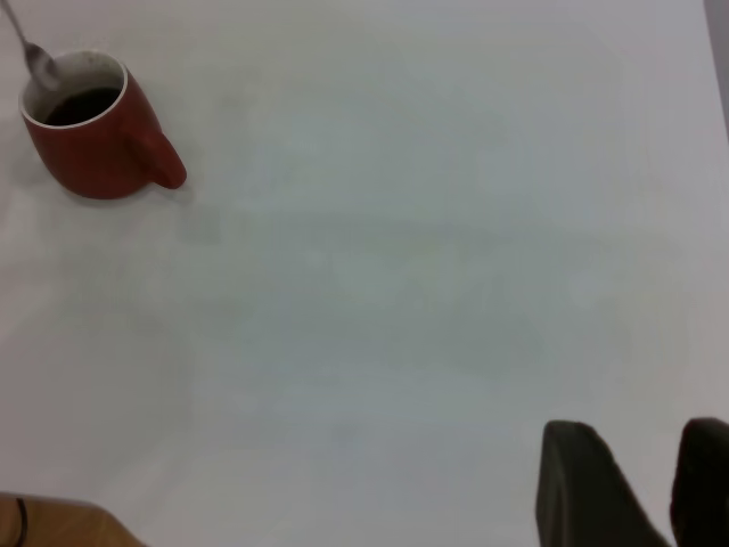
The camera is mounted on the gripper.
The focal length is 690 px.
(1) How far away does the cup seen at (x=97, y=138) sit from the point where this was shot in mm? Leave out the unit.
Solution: 514
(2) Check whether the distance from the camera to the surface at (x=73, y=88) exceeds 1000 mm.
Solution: no
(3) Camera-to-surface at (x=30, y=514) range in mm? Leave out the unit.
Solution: 450
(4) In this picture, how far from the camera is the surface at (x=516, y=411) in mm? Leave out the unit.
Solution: 486
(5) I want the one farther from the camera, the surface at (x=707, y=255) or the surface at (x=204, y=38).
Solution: surface at (x=204, y=38)
